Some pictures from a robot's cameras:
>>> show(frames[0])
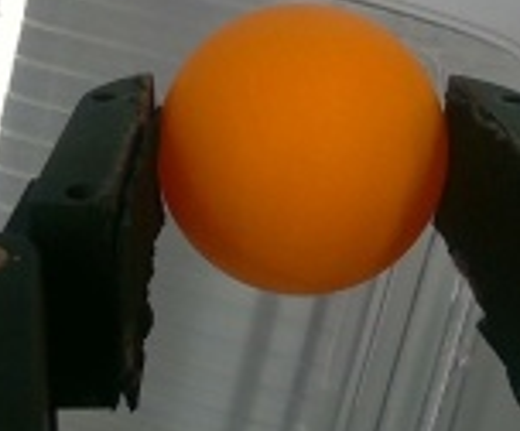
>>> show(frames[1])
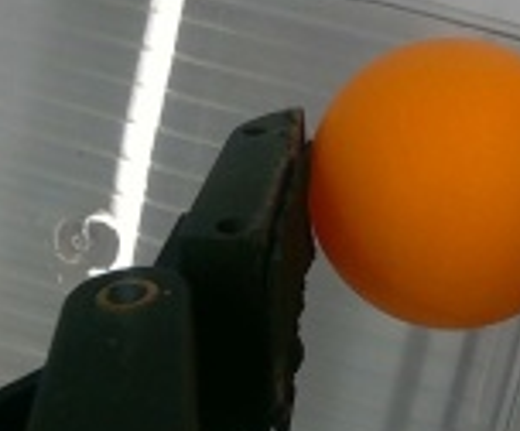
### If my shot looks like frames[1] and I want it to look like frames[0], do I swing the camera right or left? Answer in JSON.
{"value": "right"}

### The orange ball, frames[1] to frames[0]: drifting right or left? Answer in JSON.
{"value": "left"}

